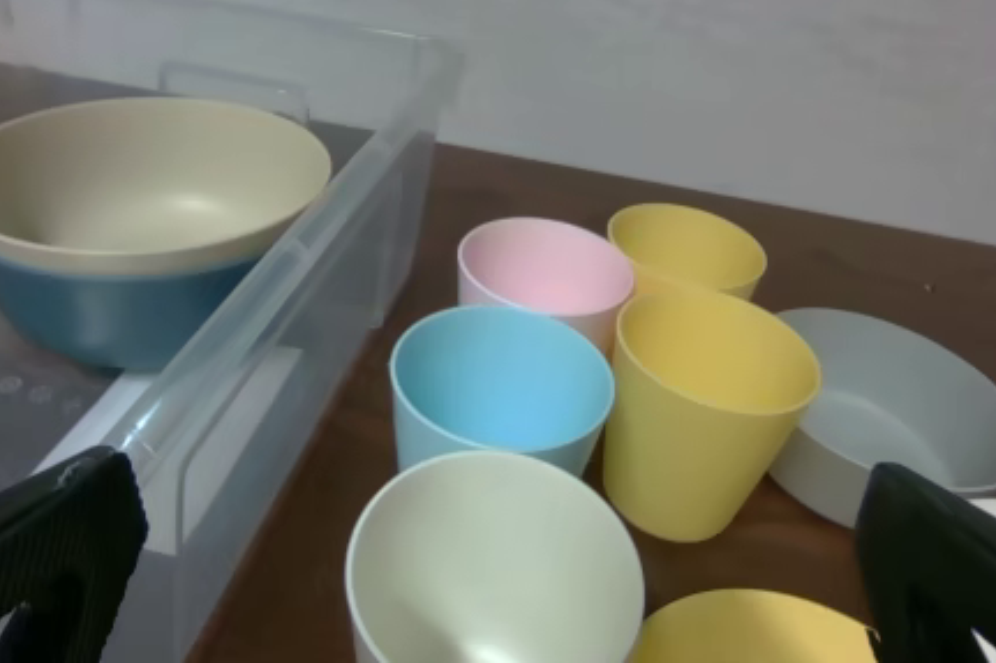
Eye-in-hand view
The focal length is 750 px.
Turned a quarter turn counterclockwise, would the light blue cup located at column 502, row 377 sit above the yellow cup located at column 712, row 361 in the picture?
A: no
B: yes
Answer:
A
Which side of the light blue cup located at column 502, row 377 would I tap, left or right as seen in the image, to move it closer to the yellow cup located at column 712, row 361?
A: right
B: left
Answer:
B
